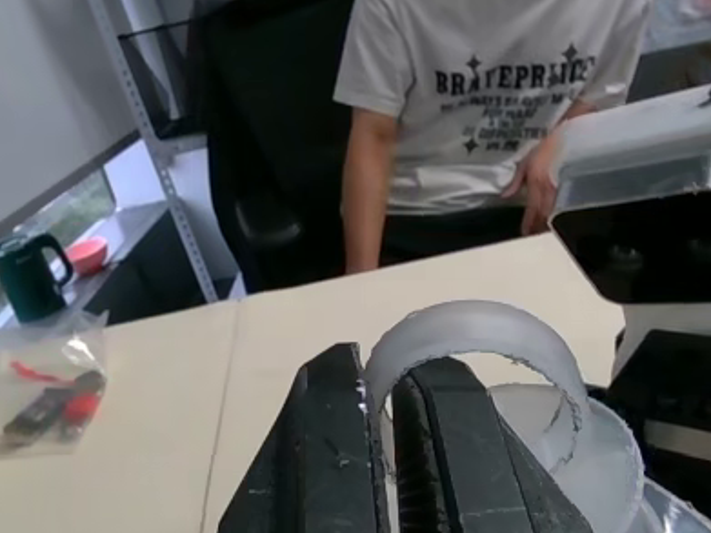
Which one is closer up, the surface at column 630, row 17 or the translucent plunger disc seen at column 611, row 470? It looks like the translucent plunger disc seen at column 611, row 470 is nearer.
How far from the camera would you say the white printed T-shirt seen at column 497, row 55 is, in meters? 1.109 m.
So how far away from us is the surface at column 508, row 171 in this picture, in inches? 45.7 in.
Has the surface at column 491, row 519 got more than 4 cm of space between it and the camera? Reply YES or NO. YES
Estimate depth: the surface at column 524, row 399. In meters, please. The surface at column 524, row 399 sits about 0.110 m away.
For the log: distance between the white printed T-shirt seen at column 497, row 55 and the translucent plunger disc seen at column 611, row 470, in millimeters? Roughly 1075 mm in a straight line.
